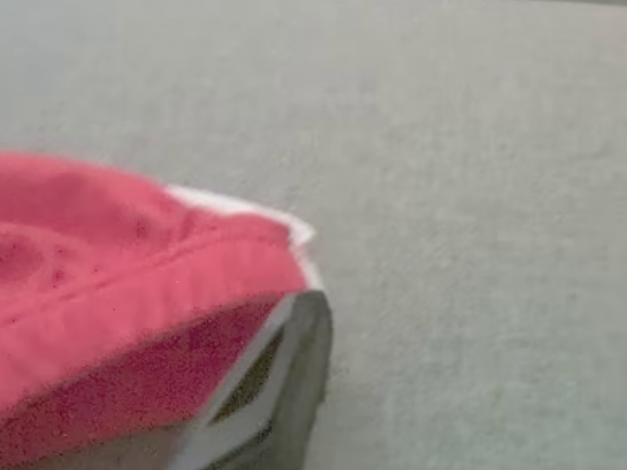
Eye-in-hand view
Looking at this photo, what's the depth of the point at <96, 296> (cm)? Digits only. 15.0
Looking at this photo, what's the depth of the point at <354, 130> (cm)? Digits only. 26.8
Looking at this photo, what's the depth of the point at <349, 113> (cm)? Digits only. 27.5
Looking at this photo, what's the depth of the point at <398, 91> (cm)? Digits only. 28.7
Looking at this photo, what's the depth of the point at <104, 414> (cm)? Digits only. 17.7
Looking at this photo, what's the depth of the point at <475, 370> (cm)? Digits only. 18.5
